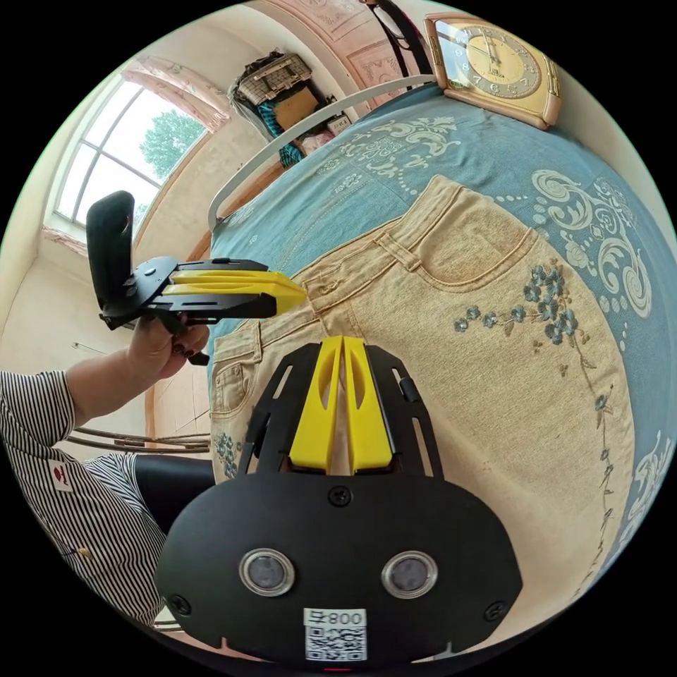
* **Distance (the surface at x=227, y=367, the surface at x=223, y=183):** 273.3 cm
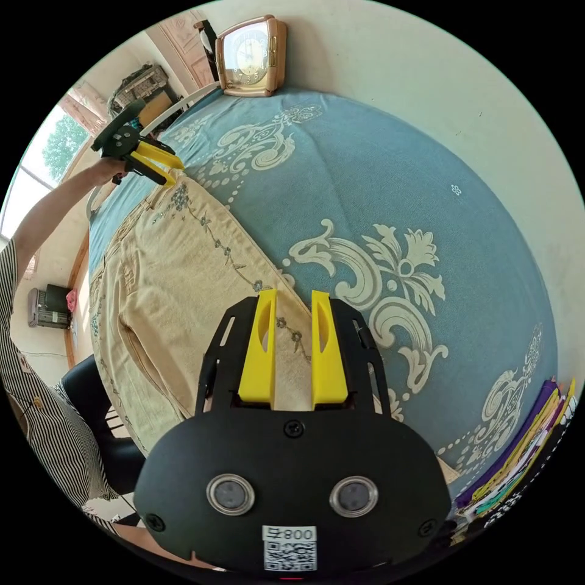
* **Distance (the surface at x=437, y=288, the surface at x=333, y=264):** 13.5 cm
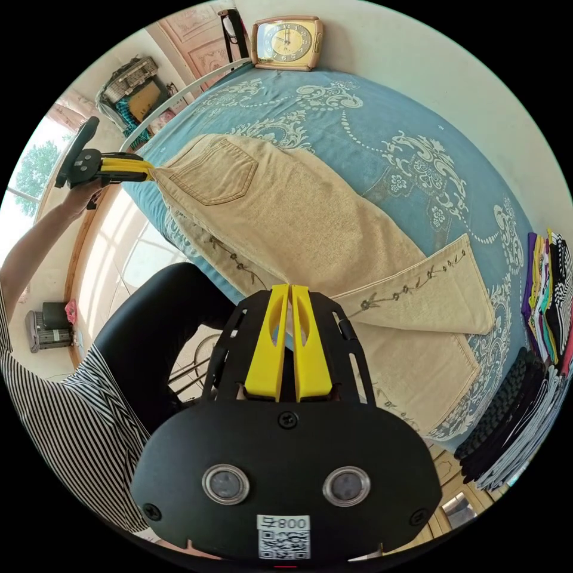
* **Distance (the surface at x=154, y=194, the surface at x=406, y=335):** 63.2 cm
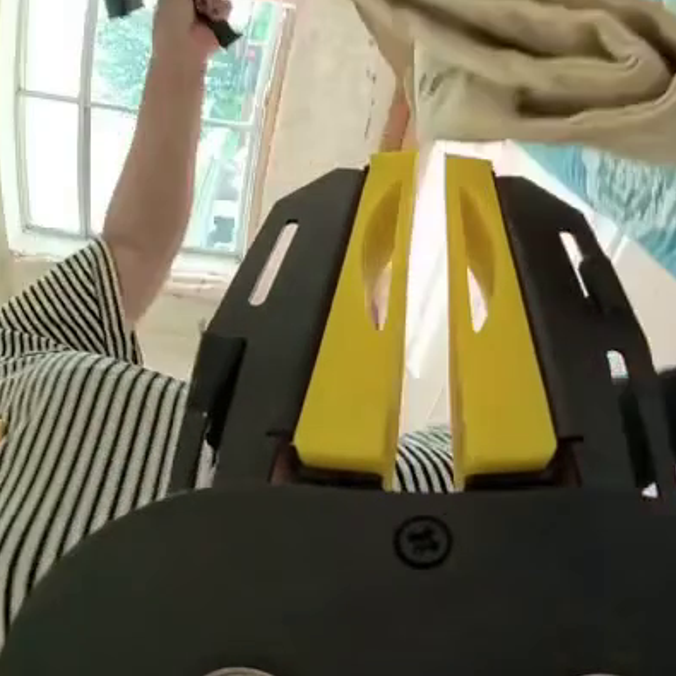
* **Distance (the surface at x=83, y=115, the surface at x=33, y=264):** 137.1 cm
